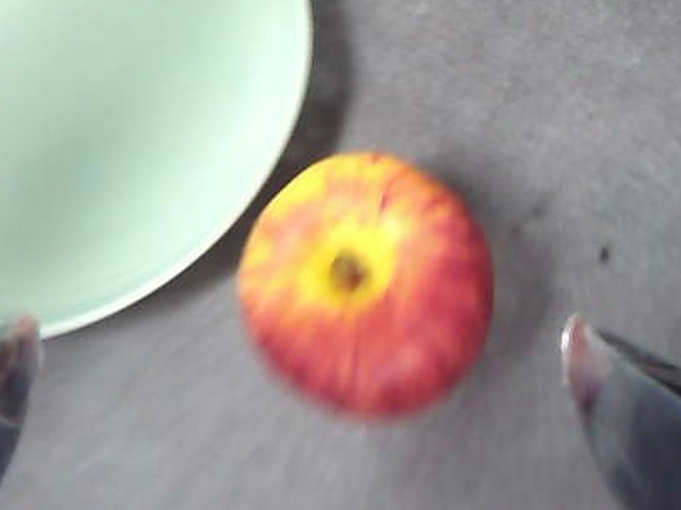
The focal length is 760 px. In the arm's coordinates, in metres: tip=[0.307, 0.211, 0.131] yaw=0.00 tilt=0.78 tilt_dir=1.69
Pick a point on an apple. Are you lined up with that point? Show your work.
Apple: at (364, 283)
Where the gripper would land if lowered straight down: (333, 391)
Offset right in the image ≈ 0.009 m
Offset up in the image ≈ 0.027 m
Image right, in the arm's axes = (cos(yaw), sin(yaw)) = (cos(0.00), sin(0.00)) = (1.000, 0.000)
Image up, in the arm's axes = (-sin(yaw), cos(yaw)) = (0.000, 1.000)
Move = offset right × image right + offset up × image up = 0.009 × (1.000, 0.000) + 0.027 × (0.000, 1.000) = (0.009, 0.027) m
Goal = tip + move = (0.307, 0.211) + (0.009, 0.027) = (0.316, 0.238) m
Distance to move = √(0.009² + 0.027²) = 0.028 m
Lined up (within 0.02 m)? 0.028 ≥ 0.02, so no
